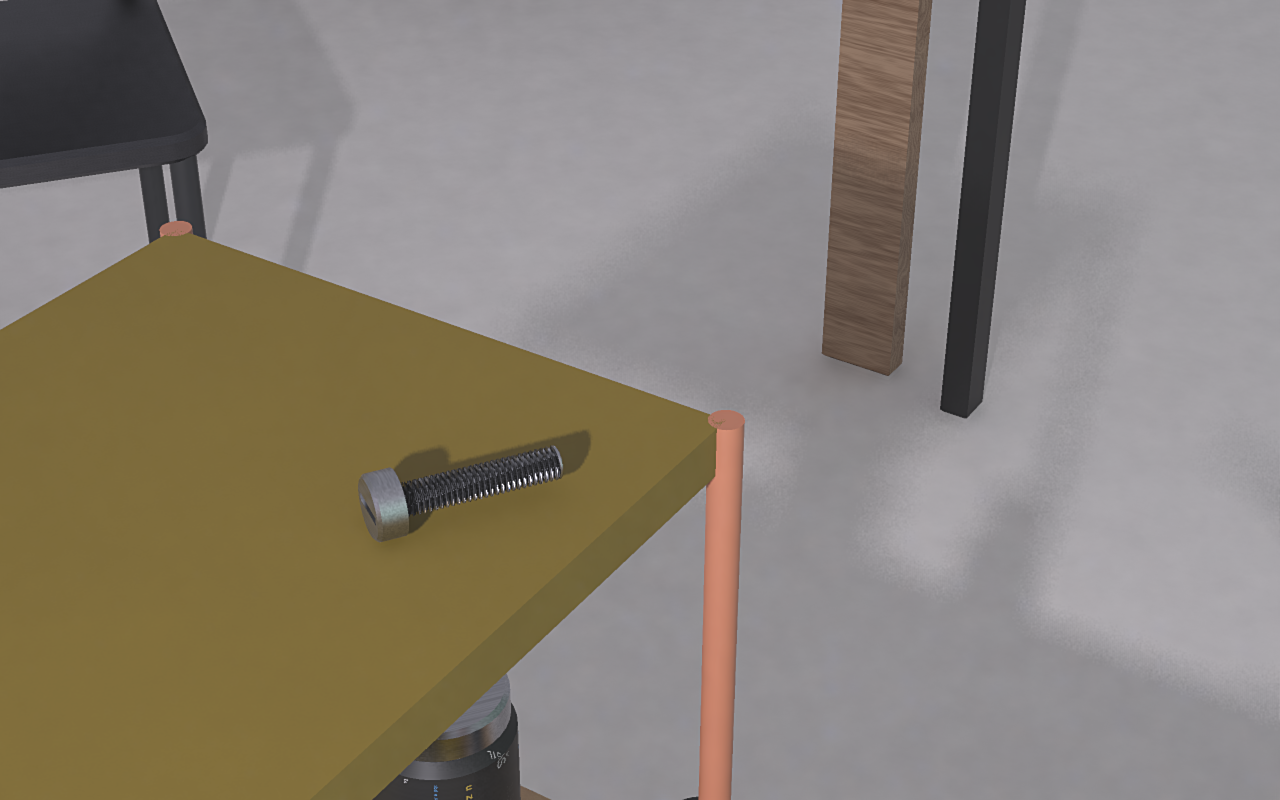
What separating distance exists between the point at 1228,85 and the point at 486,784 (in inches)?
107.37

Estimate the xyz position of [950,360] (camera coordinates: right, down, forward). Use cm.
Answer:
(36.3, -4.6, 246.1)

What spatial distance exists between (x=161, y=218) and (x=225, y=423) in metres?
1.990

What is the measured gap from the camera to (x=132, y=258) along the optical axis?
699 millimetres

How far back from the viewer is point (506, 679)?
2.727 ft

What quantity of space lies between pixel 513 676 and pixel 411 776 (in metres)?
1.296

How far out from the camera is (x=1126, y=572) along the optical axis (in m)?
2.246

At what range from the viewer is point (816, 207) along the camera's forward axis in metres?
2.941

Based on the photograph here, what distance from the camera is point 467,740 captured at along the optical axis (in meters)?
0.808

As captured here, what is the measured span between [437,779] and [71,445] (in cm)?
25.9

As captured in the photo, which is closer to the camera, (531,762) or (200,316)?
(200,316)

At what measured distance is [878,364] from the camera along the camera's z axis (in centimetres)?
256.7

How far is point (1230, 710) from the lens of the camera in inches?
81.15

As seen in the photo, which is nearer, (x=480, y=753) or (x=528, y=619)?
(x=528, y=619)

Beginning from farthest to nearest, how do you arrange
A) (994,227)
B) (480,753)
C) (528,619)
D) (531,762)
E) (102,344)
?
1. (994,227)
2. (531,762)
3. (480,753)
4. (102,344)
5. (528,619)

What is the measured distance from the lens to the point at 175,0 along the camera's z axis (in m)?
3.560

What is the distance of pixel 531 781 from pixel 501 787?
116.3 centimetres

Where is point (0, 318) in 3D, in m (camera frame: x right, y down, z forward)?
(-0.813, -0.104, 2.680)

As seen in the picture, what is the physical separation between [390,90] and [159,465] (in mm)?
2720

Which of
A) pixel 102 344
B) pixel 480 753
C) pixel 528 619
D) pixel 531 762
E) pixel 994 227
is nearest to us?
pixel 528 619

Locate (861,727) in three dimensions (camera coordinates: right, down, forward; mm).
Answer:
(214, 317, 2039)

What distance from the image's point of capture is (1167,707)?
2065mm

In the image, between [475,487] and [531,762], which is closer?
[475,487]
